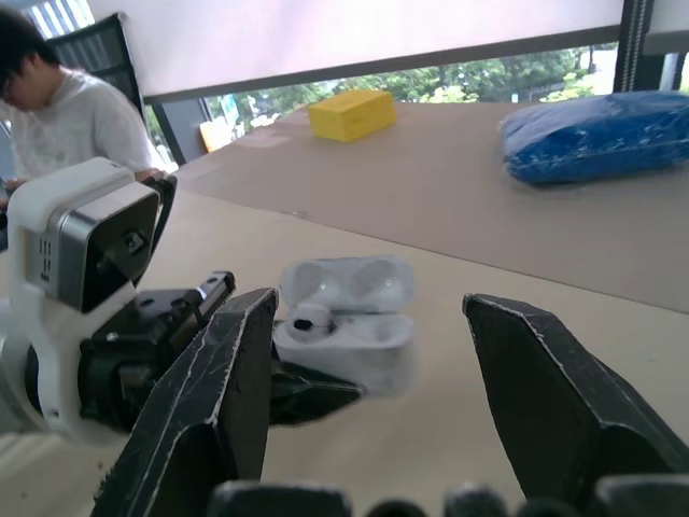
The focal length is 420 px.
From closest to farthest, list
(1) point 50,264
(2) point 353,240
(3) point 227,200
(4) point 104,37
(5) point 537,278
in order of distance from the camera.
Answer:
1. (1) point 50,264
2. (5) point 537,278
3. (2) point 353,240
4. (3) point 227,200
5. (4) point 104,37

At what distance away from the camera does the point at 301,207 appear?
47.4cm

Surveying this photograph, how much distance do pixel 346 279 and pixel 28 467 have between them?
240 mm

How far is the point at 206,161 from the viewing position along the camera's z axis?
28.38 inches

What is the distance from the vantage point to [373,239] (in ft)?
1.265

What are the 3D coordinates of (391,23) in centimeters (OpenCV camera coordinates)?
(8.6, -46.1, 81.1)

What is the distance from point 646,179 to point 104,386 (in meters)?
0.450

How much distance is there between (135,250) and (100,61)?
1.279m

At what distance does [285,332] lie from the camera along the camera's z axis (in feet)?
0.529

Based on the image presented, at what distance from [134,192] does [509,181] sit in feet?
1.207

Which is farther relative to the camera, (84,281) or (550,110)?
(550,110)

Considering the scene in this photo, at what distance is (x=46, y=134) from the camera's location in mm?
1065

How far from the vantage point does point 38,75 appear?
987mm

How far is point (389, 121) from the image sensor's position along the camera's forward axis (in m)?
0.655

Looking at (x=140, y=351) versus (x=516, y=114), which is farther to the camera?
(x=516, y=114)

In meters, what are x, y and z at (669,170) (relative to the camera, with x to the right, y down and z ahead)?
(0.301, -0.083, 0.387)

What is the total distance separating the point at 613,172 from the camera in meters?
0.362

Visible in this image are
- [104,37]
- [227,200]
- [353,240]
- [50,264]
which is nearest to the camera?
[50,264]

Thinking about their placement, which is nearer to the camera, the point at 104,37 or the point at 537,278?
the point at 537,278

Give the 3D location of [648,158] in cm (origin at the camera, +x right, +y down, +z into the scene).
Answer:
(25.4, -8.5, 35.0)

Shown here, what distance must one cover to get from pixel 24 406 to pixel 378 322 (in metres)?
0.158

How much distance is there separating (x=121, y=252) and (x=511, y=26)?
760 millimetres

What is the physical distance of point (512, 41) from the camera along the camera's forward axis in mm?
712
